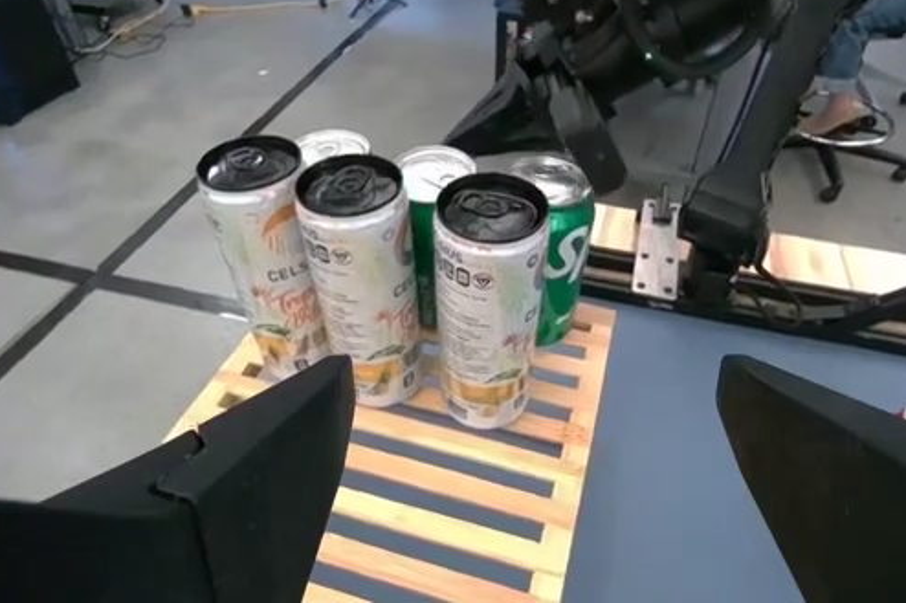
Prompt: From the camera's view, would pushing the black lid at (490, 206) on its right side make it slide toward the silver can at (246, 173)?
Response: Yes.

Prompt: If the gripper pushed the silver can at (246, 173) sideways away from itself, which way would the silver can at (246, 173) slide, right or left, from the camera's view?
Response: Left.

